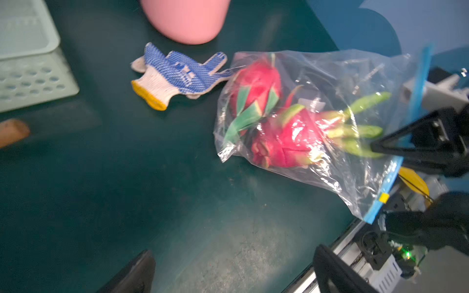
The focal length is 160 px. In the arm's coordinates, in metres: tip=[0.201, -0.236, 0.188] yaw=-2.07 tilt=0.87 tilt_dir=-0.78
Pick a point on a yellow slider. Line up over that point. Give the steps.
Yellow slider: pixel (384, 197)
Spot straight below the gripper: (196, 230)
Error right in the image ≈ 0.239 m
Error up in the image ≈ 0.042 m
Image right, in the arm's axes = (cos(yaw), sin(yaw)) = (cos(-2.07), sin(-2.07)) = (-0.479, -0.878)
Image up, in the arm's axes = (-sin(yaw), cos(yaw)) = (0.878, -0.479)
Move = error right · image right + error up · image up = 0.239 · (-0.479, -0.878) + 0.042 · (0.878, -0.479) = (-0.078, -0.230) m
Target = tip + move = (0.201, -0.236) + (-0.078, -0.230) = (0.123, -0.466) m
Length of the move = √((-0.078)² + (-0.230)²) = 0.243 m
Already lined up (within 0.02 m)? 0.243 ≥ 0.02, so no
